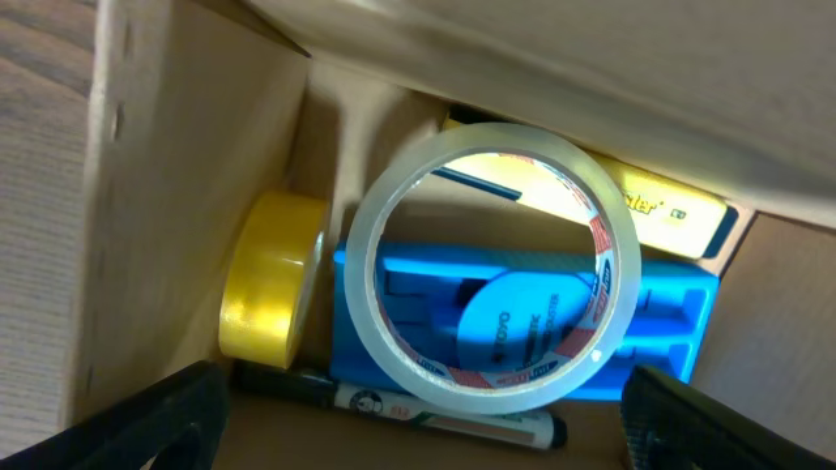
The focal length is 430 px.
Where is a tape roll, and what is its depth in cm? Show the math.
Pixel: (463, 391)
Opposite edges: (345, 268), (639, 268)
Size in pixels = 639 − 345 = 294 px
Real size ≈ 9.1 cm
Distance from the camera = focal length × real size / size in pixels = 430 × 9.1 / 294 = 13.3 cm
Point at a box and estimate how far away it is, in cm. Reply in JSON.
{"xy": [230, 116], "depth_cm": 9.2}
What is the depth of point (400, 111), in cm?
15.0
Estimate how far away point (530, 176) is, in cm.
14.1
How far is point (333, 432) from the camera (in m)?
0.16
